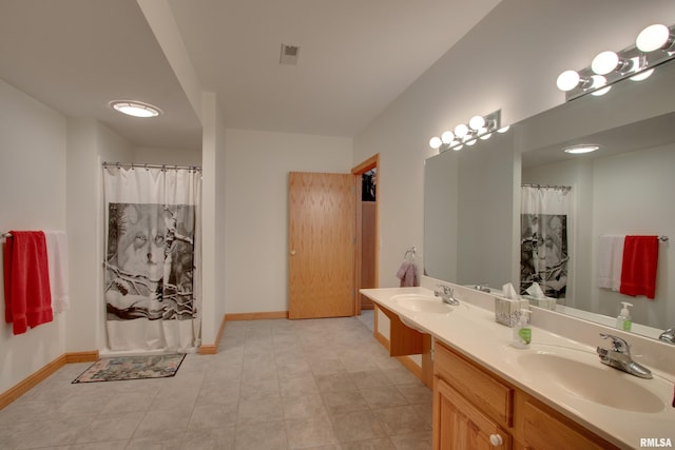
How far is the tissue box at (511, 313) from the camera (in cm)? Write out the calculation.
Edges: (494, 309), (528, 309)
Physical size ≈ 17.7 cm
Size in pixels = 528 - 494 = 34 px
Focal length ≈ 310 px
Distance = focal length × physical size / size in pixels = 310 × 17.7 / 34 = 161.4 cm
